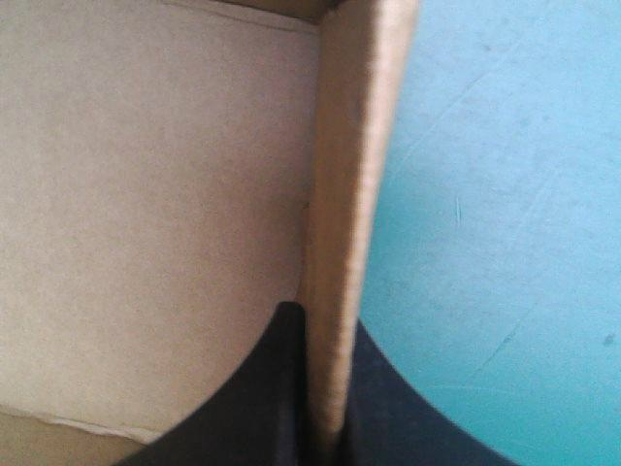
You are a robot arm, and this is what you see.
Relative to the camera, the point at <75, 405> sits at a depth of 19.1 centimeters.
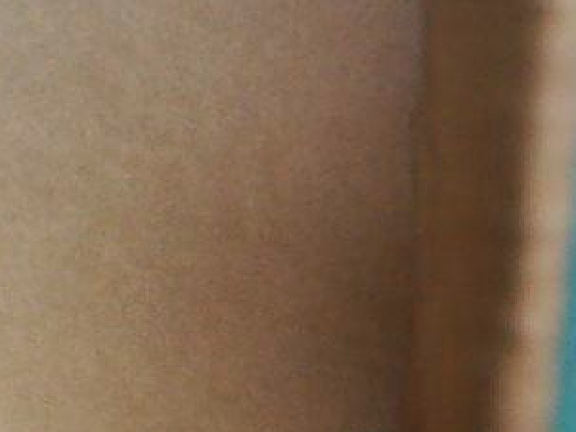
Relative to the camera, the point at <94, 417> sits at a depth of 19.1 centimeters.
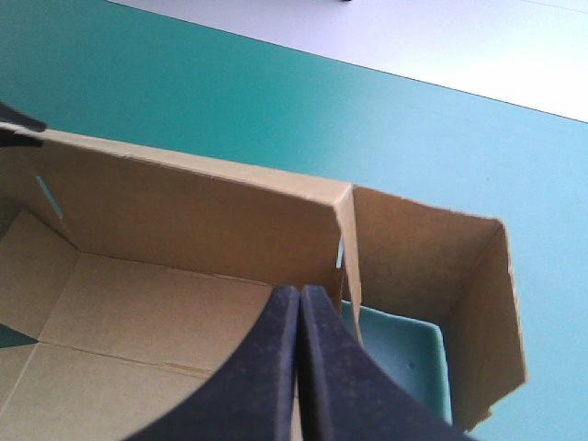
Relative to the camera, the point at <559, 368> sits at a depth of 42.8 centimeters.
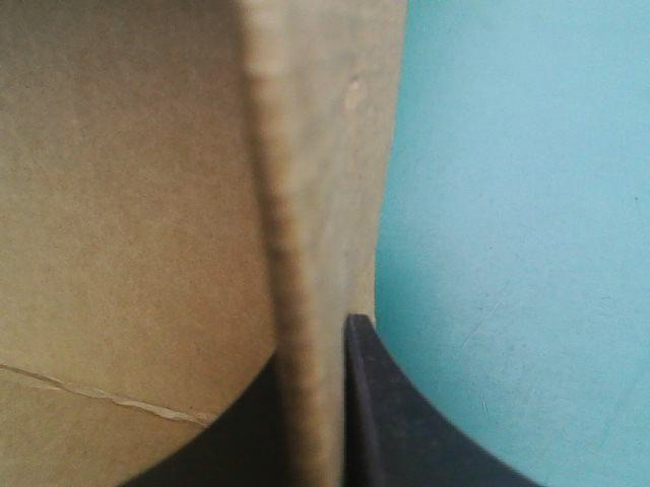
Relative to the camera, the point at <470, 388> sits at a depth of 30.0 centimeters.
